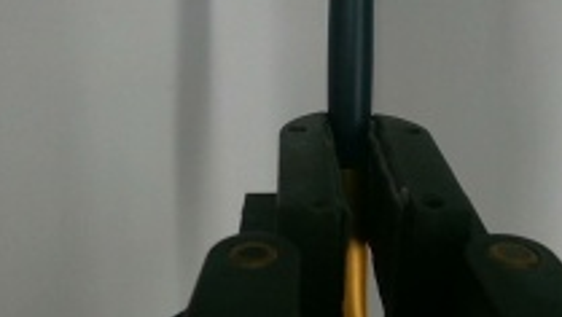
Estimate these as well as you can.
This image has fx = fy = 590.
| pixel (262, 63) camera distance | 159 millimeters. |
| estimated depth of pixel (248, 25) | 157 millimeters. |
| pixel (92, 108) depth estimate | 155 millimeters. |
| range pixel (165, 47) to pixel (92, 108) | 25 millimeters. |
| pixel (119, 57) z distance from camera | 153 millimeters. |
| pixel (165, 47) distance from lens | 155 millimeters. |
